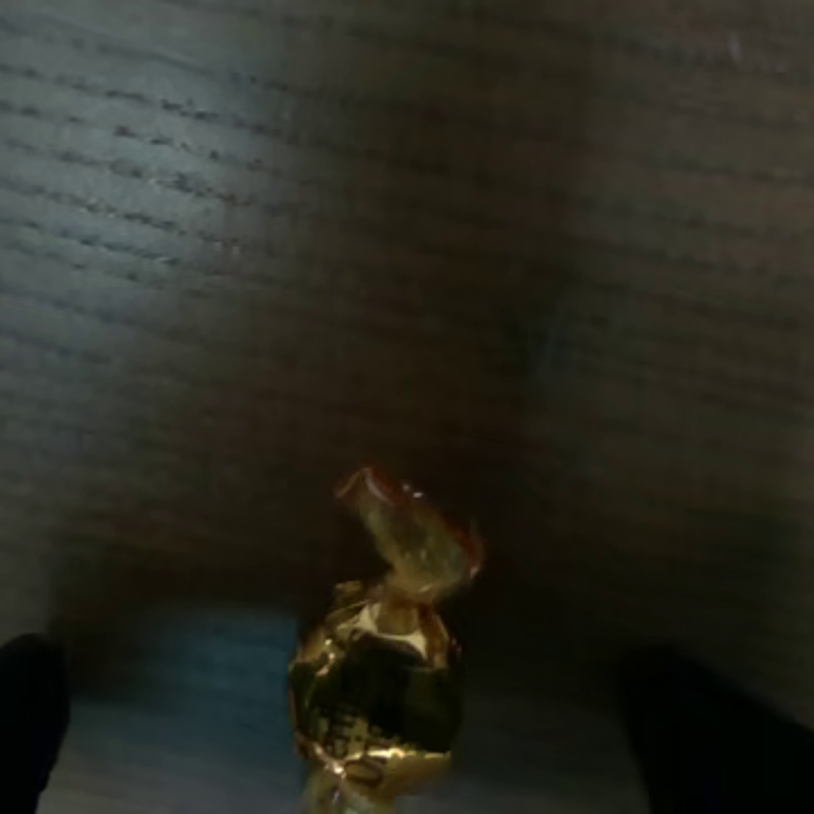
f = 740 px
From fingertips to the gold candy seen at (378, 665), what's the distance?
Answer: Roughly 1.7 centimeters.
